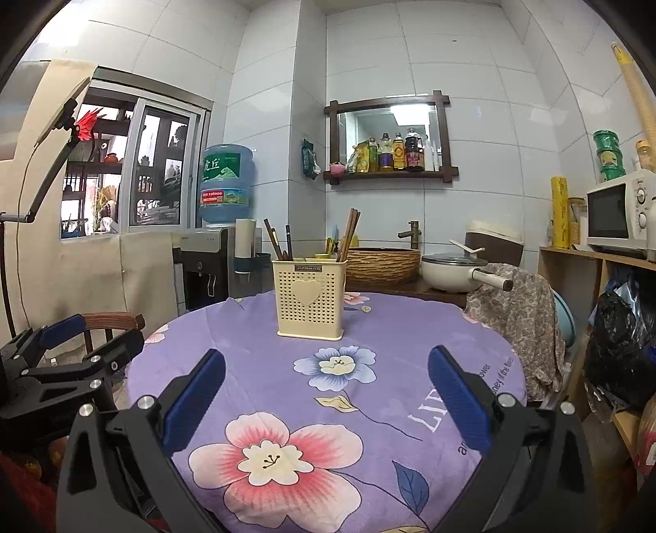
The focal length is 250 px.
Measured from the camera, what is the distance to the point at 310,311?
1.579 feet

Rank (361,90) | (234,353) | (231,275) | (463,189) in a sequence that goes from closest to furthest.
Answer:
(234,353), (231,275), (463,189), (361,90)

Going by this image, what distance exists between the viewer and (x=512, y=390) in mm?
253

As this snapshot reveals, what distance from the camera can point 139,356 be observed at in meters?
0.34

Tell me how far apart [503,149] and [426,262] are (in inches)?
34.59

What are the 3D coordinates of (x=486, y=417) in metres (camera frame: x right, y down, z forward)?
(0.051, 0.045, 0.060)

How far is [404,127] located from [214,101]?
45.34 inches

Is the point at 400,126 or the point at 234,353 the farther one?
the point at 400,126

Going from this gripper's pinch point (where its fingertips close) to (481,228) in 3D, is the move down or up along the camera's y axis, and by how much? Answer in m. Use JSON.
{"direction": "up", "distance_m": 0.256}

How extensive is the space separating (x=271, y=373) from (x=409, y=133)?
4.265 ft

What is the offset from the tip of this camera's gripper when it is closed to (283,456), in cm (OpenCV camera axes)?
(-4.3, 13.1, 6.1)

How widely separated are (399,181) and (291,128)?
0.65 m

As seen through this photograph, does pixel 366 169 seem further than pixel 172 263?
Yes

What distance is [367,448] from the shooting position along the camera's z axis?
0.654ft

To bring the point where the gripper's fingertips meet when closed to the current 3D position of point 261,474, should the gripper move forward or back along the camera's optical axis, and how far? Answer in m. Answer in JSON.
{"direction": "forward", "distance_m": 0.034}

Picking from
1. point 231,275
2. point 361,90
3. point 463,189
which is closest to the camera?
point 231,275

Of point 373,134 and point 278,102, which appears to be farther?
point 373,134

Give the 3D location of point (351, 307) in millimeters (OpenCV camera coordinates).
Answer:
(68, 83, 706)

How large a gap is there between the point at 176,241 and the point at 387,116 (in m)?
1.37

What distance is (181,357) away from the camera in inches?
14.53

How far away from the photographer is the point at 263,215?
47.54 inches

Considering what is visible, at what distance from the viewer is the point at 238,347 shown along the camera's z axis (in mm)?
431

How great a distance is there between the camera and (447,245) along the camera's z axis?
1.23 m

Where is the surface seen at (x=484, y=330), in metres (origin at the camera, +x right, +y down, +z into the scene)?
(0.348, 0.116, 0.471)

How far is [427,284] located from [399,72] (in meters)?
1.32

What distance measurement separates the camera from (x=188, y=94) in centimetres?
94.9

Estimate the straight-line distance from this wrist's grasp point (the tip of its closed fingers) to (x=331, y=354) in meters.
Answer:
0.30
